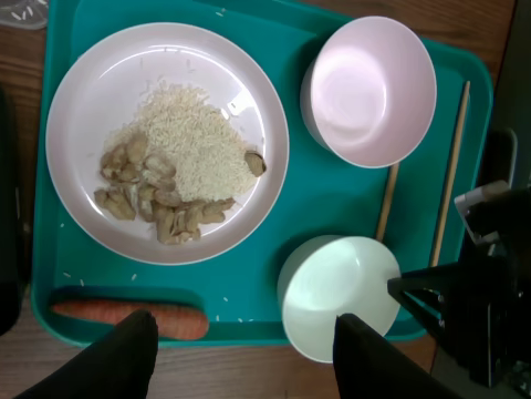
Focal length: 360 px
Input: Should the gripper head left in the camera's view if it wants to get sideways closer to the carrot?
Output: yes
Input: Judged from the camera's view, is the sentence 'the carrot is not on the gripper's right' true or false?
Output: true
